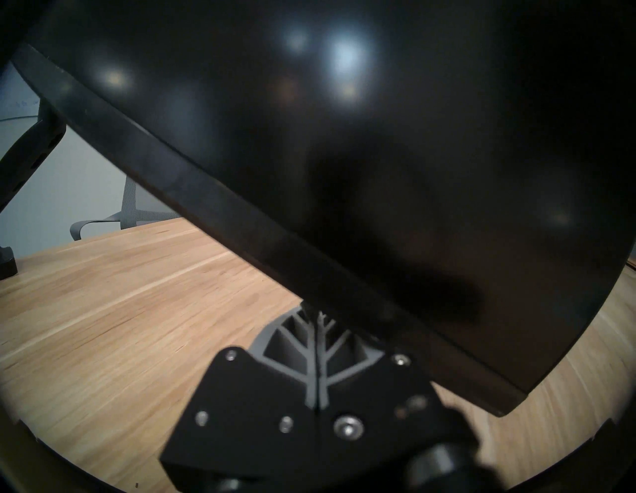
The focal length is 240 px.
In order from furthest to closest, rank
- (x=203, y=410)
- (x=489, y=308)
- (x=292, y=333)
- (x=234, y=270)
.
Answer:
1. (x=234, y=270)
2. (x=292, y=333)
3. (x=489, y=308)
4. (x=203, y=410)

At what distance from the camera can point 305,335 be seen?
9.4 cm

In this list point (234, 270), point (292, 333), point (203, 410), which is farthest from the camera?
point (234, 270)

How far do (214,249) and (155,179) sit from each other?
29.5 cm

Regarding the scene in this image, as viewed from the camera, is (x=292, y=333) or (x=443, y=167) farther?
(x=292, y=333)

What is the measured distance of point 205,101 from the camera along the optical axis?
7.0cm

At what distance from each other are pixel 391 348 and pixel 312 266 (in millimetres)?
38

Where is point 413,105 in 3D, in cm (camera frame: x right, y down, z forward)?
(2.8, -3.8, 6.4)

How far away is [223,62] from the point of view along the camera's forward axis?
67 millimetres

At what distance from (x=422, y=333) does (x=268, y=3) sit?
0.118m

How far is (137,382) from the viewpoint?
0.116 meters

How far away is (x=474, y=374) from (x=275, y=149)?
0.352 feet

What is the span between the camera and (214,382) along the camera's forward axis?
6.3 cm

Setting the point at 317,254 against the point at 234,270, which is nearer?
the point at 317,254

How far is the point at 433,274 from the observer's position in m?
0.073

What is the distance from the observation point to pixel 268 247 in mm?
77

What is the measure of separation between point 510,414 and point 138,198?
1.282 meters

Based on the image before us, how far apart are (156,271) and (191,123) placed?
25.4 cm

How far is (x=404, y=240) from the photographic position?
0.072 metres

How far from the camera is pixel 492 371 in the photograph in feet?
0.265

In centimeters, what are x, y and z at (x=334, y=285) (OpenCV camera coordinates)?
(0.6, 1.4, 7.7)

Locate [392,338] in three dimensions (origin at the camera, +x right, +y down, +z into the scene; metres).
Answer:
(0.026, 0.032, 0.078)

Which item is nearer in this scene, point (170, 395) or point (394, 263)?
point (394, 263)
